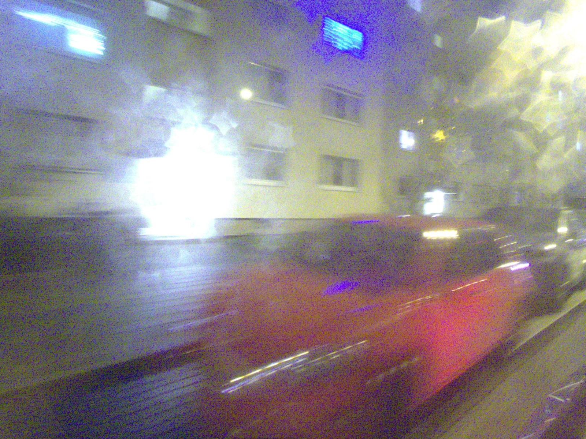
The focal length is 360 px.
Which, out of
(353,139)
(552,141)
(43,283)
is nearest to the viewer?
(43,283)

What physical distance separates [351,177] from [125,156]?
10153 mm

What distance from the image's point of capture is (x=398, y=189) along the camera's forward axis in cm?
2239

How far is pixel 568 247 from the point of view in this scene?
6117 millimetres

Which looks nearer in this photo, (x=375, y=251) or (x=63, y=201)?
(x=375, y=251)

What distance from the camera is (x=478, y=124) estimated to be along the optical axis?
28.5m

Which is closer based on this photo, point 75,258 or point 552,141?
point 75,258

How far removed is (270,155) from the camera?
45.0 ft

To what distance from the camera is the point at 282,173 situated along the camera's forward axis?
44.9ft

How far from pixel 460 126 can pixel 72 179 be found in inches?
1005

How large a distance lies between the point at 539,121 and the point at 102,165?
41571 mm

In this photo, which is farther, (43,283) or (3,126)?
(3,126)

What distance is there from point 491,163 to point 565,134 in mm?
18317

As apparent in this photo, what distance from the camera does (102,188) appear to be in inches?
372

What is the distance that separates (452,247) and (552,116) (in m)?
45.4

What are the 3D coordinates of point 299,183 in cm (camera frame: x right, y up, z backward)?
(22, 132, -1394)

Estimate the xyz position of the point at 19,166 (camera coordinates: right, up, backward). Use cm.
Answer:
(-553, 103, -698)

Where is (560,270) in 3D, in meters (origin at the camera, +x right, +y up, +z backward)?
(4.01, -0.73, -5.76)

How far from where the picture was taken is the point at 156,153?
33.0 ft

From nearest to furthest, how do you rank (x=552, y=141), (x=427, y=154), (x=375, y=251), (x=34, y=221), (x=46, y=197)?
1. (x=375, y=251)
2. (x=34, y=221)
3. (x=46, y=197)
4. (x=427, y=154)
5. (x=552, y=141)

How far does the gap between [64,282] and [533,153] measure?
4043cm

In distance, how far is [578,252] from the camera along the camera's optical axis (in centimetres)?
647

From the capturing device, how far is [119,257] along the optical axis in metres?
7.88
